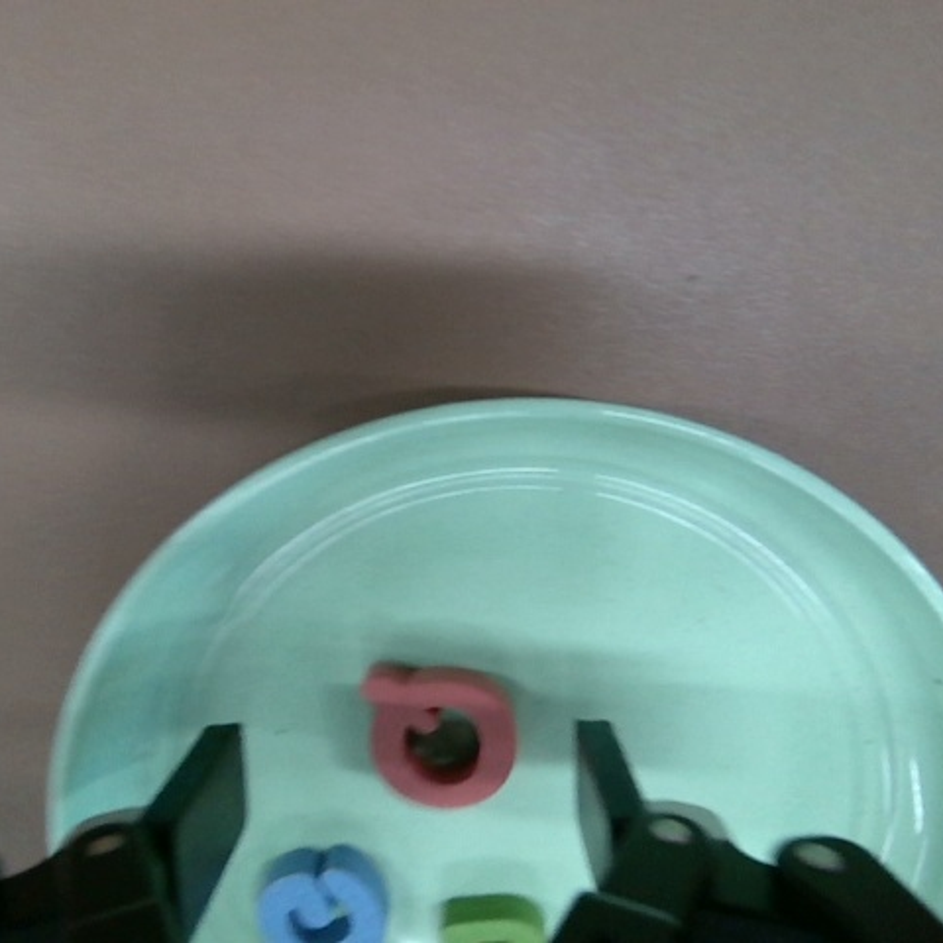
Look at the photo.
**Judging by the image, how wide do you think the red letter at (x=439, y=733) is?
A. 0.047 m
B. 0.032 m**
B

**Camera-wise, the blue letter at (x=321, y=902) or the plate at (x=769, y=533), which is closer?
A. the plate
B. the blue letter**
A

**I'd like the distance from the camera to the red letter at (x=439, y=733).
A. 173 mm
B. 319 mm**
A

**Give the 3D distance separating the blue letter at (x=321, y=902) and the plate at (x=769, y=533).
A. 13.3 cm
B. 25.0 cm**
A

